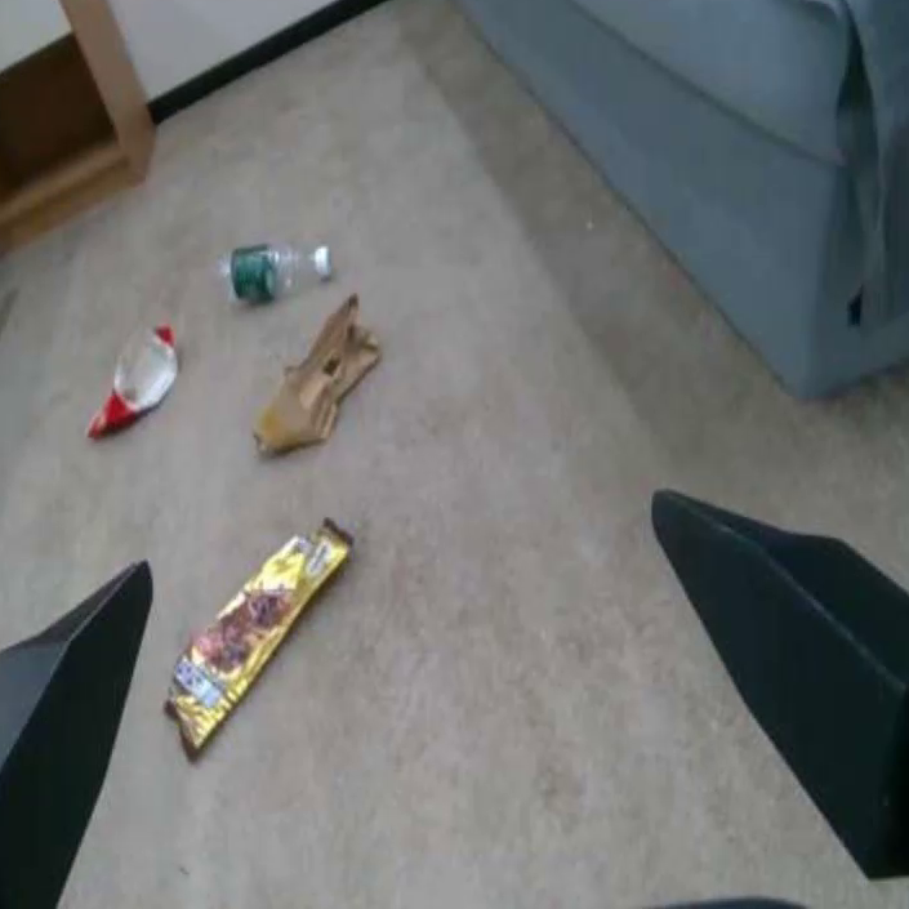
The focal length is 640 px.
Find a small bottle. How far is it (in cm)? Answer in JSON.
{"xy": [276, 268], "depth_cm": 92.6}
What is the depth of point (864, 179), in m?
0.380
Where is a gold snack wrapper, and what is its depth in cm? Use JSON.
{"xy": [257, 632], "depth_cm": 58.1}
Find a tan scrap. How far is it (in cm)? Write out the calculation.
Pixel: (319, 382)
Edge pixels: (295, 365), (343, 397)
Apparent size = √((343 − 295)² + (397 − 365)²) = 58 px
Real size ≈ 6.3 cm
Distance from the camera = focal length × real size ÷ apparent size = 640 × 6.3 ÷ 58 = 69.5 cm
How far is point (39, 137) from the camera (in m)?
1.629
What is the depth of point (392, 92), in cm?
128.4
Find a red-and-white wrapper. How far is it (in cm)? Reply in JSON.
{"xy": [133, 382], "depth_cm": 87.6}
